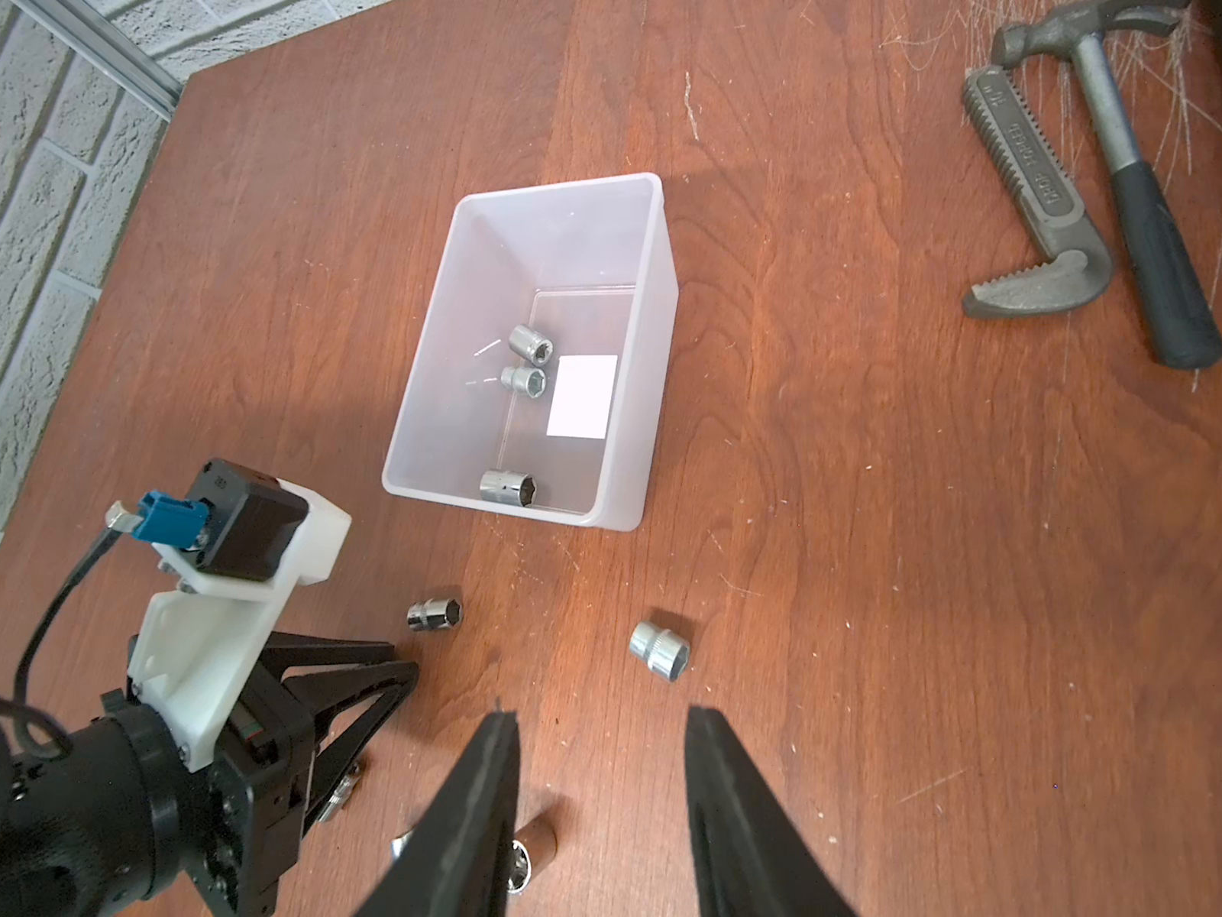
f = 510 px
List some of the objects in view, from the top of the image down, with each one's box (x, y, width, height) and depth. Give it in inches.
- gray metal hooked tool: [964, 66, 149, 252]; 8.0 in
- white plastic bin: [383, 173, 295, 357]; 11.3 in
- metal socket: [508, 325, 46, 43]; 11.6 in
- white paper square: [547, 355, 71, 84]; 11.4 in
- metal socket: [499, 367, 48, 32]; 11.5 in
- metal socket: [480, 469, 56, 38]; 10.6 in
- metal socket: [407, 598, 55, 33]; 10.8 in
- metal socket: [629, 621, 61, 61]; 8.7 in
- metal socket: [508, 815, 49, 80]; 8.7 in

